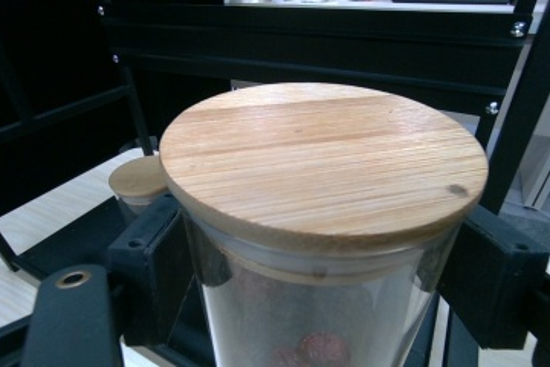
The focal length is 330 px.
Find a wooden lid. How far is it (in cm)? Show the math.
Position in the image: (321, 168)
Opposite edges: (163, 160), (485, 178)
Size in the image = √((485 - 163)² + (178 - 160)²) = 323 px
Real size ≈ 5.2 cm
Distance from the camera = focal length × real size / size in the image = 330 × 5.2 / 323 = 5.3 cm
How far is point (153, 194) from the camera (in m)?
0.294
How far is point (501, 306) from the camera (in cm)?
6.8
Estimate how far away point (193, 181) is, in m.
0.050
